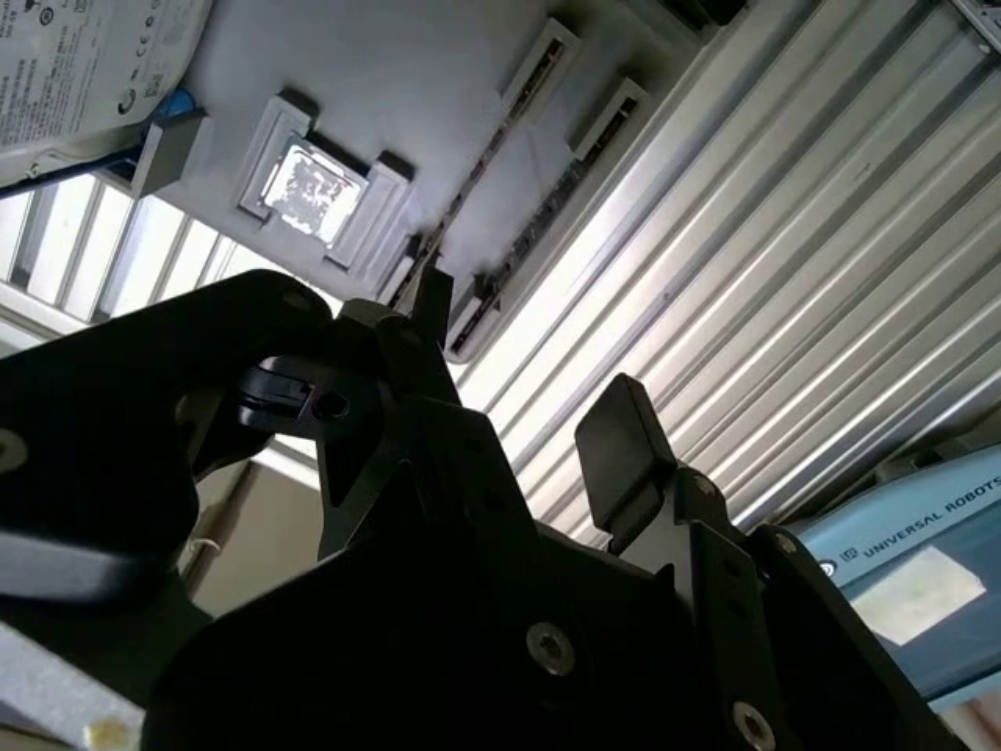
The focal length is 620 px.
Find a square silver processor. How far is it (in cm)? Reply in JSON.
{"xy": [315, 191], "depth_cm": 26.8}
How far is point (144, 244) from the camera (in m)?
0.300
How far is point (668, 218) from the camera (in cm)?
29.2
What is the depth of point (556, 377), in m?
0.339
